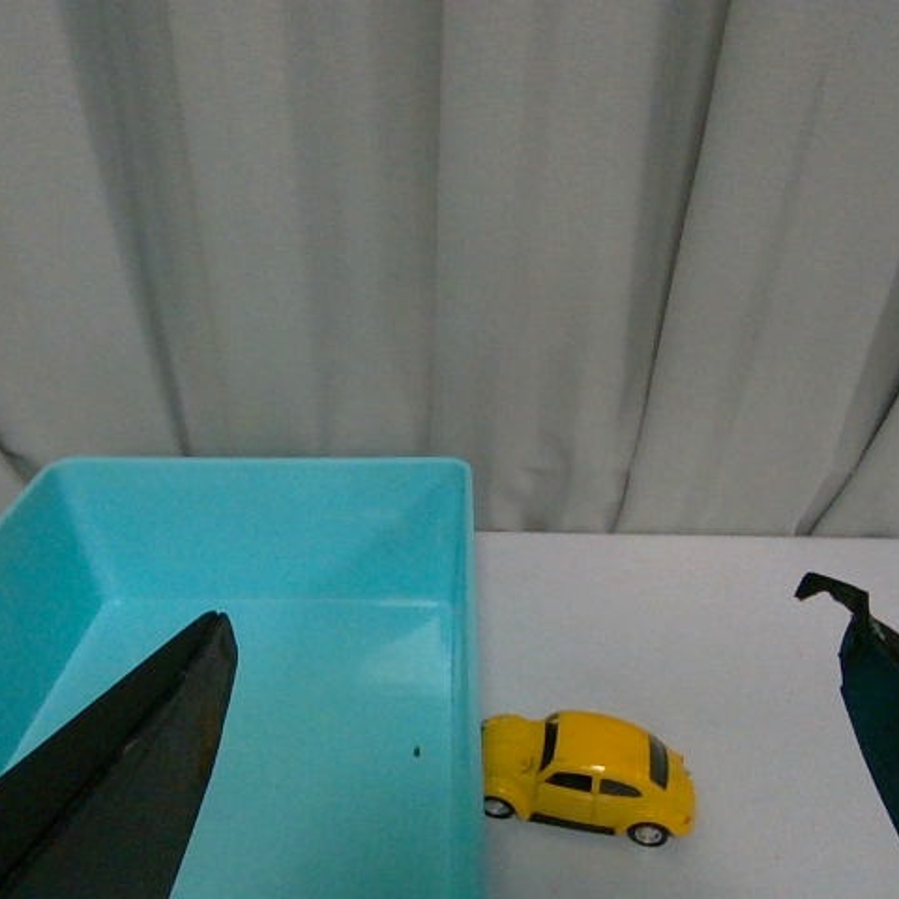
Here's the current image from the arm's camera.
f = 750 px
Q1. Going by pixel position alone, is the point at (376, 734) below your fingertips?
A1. yes

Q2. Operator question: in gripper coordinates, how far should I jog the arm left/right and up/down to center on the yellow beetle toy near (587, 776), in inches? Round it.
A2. right 2 inches, down 9 inches

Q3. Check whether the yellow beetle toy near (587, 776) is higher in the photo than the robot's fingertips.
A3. no

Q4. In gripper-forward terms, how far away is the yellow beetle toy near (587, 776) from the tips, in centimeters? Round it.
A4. 14 centimeters

